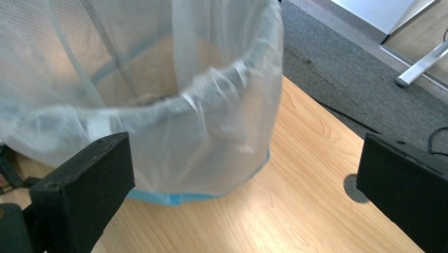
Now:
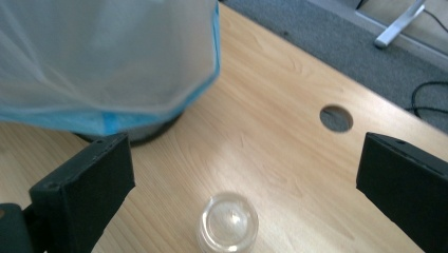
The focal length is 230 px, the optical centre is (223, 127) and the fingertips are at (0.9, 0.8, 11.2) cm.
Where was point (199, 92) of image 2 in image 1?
[250, 176]
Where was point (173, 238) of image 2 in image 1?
out of view
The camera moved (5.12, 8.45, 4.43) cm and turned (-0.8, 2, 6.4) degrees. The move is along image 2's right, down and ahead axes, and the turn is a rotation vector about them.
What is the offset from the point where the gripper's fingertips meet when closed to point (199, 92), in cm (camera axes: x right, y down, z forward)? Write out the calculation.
In image 1: (250, 176)
Lens distortion: small
Without the rotation = (250, 176) rotated by (0.8, -2, -6.4) degrees = (247, 170)
Shift in y = 170 - 92 = 78 px
Pixels from centre = 170 - 127 = 43 px
Depth = (focal length * move down - pixels from centre * move ahead) / shift = (230 * 8.45 - 43 * 4.43) / 78 = (1943.5 - 190.49) / 78 = 1753.01 / 78 = 22.5 cm
Right of the camera = (x - centre x) * depth / focal length = (199 - 223) * 22.5 / 230 = -2.3 cm
Down from the camera = (y - centre y) * depth / focal length = (92 - 127) * 22.5 / 230 = -3.4 cm
From the fingertips = (right, down, depth) - fingertips = (-2.3, -3.4, 22.5) - (0.9, 0.8, 11.2) = (-3.2, -4.2, 11.3) cm
Between the fingers? no
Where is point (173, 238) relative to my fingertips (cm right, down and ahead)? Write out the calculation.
In image 1: out of view, so can't triangulate
Depth: about 26.4 cm
Right of the camera: about -5.7 cm
Down from the camera: about 13.0 cm
From the fingertips = (right, down, depth) - fingertips = (-5.7, 13.0, 26.4) - (0.9, 0.8, 11.2) = (-6.6, 12.2, 15.2) cm
Between the fingers? no
